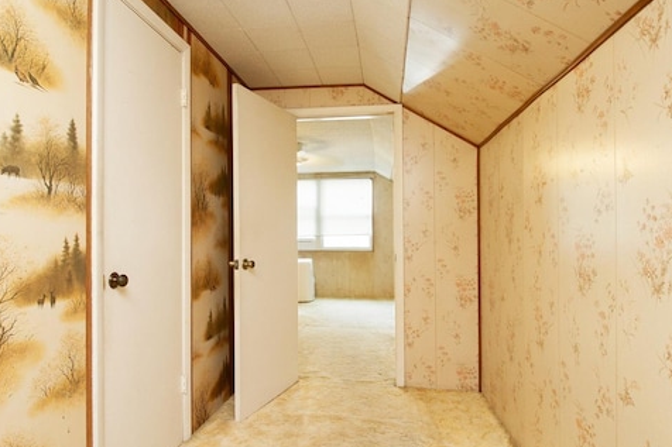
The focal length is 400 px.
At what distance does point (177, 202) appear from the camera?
1.93 meters

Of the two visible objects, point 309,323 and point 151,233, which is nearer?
point 151,233

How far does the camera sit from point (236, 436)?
2011mm

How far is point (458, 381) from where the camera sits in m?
2.69

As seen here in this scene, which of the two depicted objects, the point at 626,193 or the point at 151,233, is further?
the point at 151,233

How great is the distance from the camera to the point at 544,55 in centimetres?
143

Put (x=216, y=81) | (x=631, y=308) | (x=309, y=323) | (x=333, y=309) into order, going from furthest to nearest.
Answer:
(x=333, y=309), (x=309, y=323), (x=216, y=81), (x=631, y=308)

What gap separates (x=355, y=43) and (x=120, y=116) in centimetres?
136

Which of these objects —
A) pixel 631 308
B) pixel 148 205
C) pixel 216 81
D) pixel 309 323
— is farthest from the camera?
pixel 309 323

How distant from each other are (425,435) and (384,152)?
388 centimetres

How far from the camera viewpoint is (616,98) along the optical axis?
1.11 metres

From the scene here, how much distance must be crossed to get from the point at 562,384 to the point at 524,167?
910 mm

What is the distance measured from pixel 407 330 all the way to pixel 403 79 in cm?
162

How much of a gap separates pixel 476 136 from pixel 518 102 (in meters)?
0.74

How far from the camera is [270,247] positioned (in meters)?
2.53

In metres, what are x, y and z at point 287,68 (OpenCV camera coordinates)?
(-0.32, -1.00, 2.64)

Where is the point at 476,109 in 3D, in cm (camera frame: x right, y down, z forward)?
(74, -60, 219)

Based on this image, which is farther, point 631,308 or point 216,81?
point 216,81

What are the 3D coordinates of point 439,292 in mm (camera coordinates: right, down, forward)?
(697, 474, 2751)

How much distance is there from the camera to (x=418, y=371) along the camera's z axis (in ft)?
9.00

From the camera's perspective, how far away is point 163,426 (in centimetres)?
176

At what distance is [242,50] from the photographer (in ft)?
7.82

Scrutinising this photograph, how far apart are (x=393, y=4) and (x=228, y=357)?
218cm
